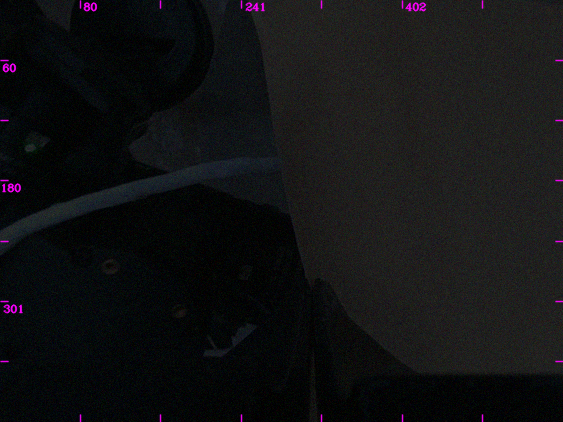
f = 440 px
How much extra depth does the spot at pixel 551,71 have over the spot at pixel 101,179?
Around 2.9 centimetres.
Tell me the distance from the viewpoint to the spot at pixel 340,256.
Around 16.0 centimetres.
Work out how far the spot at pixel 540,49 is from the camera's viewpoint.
Around 19.6 centimetres.
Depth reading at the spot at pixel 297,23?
Around 16.3 centimetres.
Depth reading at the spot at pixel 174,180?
Around 15.0 centimetres.
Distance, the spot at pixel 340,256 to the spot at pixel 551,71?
Around 13.7 centimetres.
